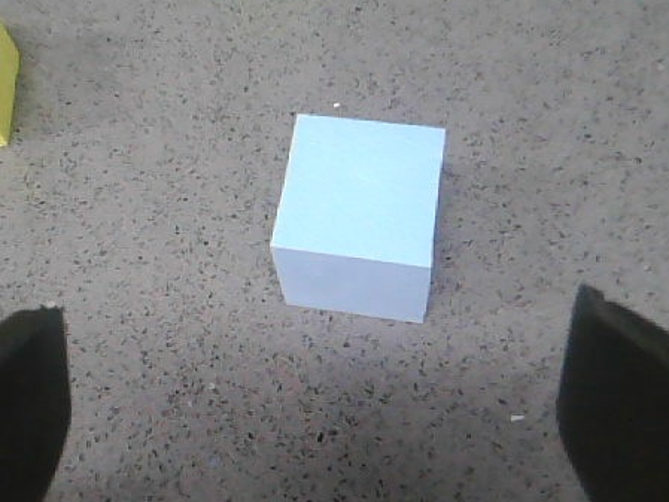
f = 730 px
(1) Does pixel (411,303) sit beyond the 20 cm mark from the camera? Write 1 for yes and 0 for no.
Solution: 1
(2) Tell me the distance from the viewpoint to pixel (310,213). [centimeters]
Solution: Approx. 27.0 cm.
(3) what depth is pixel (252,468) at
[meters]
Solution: Approx. 0.293 m.
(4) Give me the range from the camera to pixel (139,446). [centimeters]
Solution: Approx. 29.9 cm.
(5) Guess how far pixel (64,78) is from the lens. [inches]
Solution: Approx. 15.1 in.
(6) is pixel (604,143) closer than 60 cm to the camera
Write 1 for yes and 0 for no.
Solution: 1
